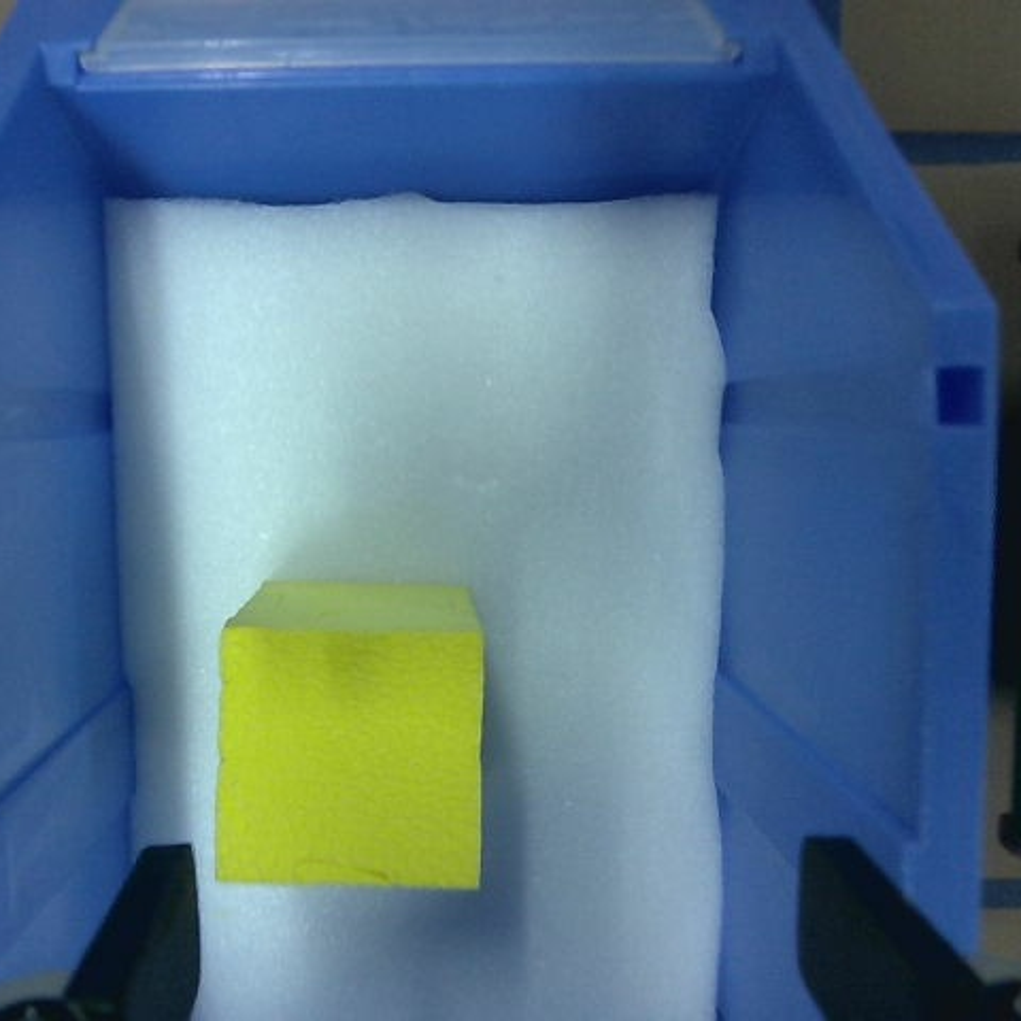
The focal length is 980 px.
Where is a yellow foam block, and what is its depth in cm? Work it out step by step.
Location: (354, 681)
Edge pixels: (221, 732), (478, 737)
Apparent size = sqrt((478 - 221)^2 + (737 - 732)^2) = 257 px
Real size ≈ 5.7 cm
Depth = focal length * real size / apparent size = 980 * 5.7 / 257 = 21.7 cm
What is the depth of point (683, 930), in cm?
28.3
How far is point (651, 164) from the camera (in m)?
0.261
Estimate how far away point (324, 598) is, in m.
0.253
